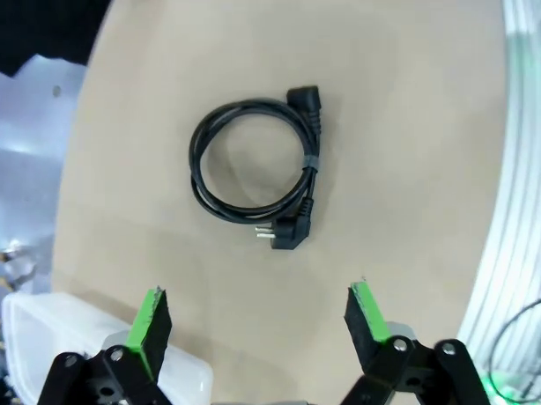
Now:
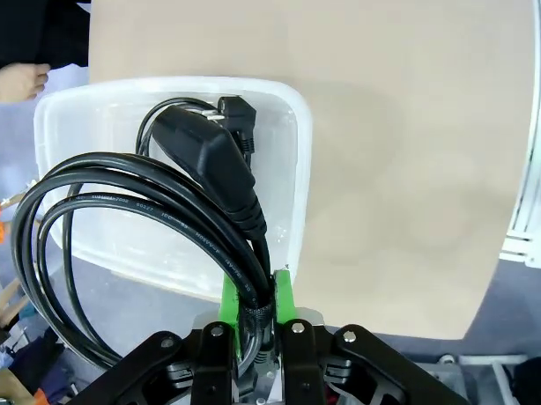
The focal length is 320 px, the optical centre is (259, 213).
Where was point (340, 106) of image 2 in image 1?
[245, 370]
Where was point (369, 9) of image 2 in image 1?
[287, 296]
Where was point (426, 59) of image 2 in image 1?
[330, 348]
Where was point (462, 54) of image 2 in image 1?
hidden
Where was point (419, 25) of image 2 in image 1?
[332, 318]
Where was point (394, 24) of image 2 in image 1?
[307, 314]
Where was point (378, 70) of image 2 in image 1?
[283, 351]
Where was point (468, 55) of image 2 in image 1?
hidden
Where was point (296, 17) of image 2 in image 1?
[221, 289]
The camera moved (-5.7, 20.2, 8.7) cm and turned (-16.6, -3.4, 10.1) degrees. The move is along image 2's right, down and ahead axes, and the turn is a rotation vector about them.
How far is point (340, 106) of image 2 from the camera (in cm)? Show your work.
Same point in image 1: (245, 370)
Lens distortion: too large to triangulate
Depth ≈ 33.2 cm
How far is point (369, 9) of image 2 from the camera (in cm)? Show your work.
Same point in image 1: (287, 296)
Lens distortion: too large to triangulate
Depth ≈ 28.2 cm
